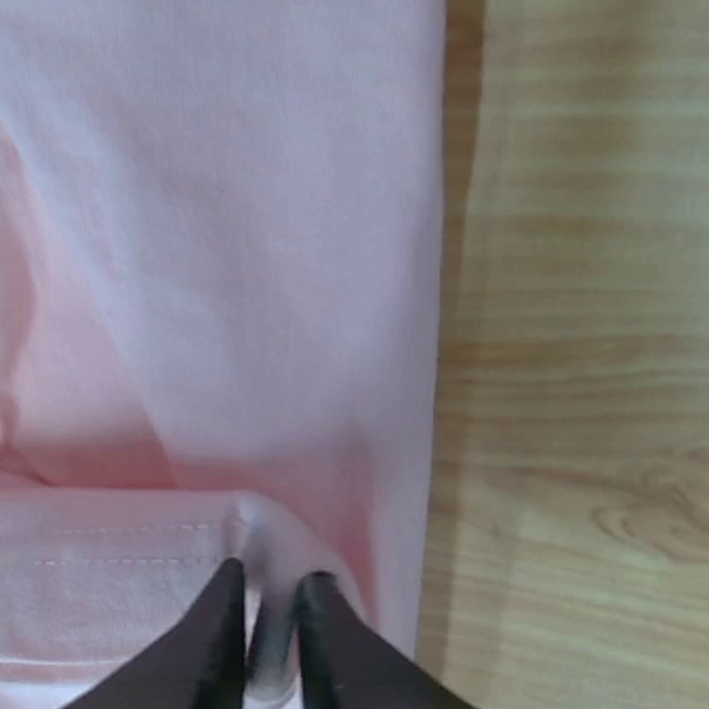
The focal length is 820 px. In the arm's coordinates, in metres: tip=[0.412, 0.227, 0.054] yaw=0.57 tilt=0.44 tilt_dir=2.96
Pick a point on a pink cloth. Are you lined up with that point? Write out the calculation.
Pink cloth: pixel (28, 272)
Spot straight below the gripper: (274, 572)
Offset right in the picture ≈ -0.058 m
Offset up in the picture ≈ 0.043 m
Picture right, in the arm's axes = (cos(yaw), sin(yaw)) = (cos(0.57), sin(0.57)) = (0.842, 0.540)
Picture up, in the arm's axes = (-sin(yaw), cos(yaw)) = (-0.540, 0.842)
Move = offset right × picture right + offset up × picture up = -0.058 × (0.842, 0.540) + 0.043 × (-0.540, 0.842) = (-0.072, 0.005) m
New position = tip + move = (0.412, 0.227) + (-0.072, 0.005) = (0.340, 0.232) m
Distance to move = √((-0.072)² + 0.005²) = 0.072 m
Lined up (within 0.02 m)? 0.072 ≥ 0.02, so no
